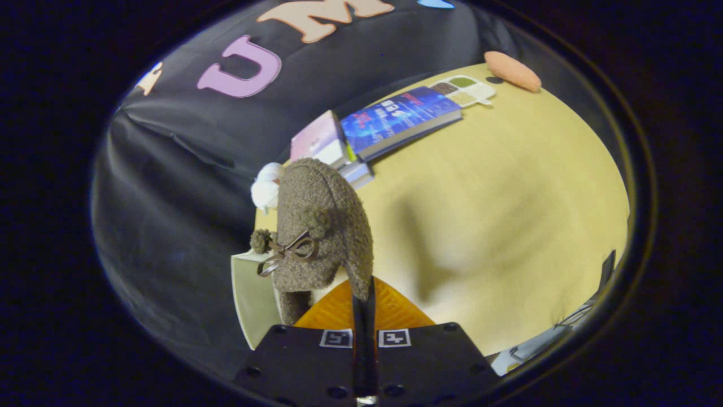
(1) What's the distance from my viewpoint to the point at (473, 147)?
Solution: About 298 mm
(2) In this image, which is closer: the point at (318, 307) or the point at (428, 233)?
Solution: The point at (318, 307)
(3) Depth check: which is nearer the camera, the point at (245, 201) or the point at (500, 282)?
Solution: The point at (500, 282)
(4) Depth of the point at (417, 262) from the viewer?
Solution: About 301 mm
(5) How much distance separates the camera from the point at (257, 290)?
Solution: About 328 mm
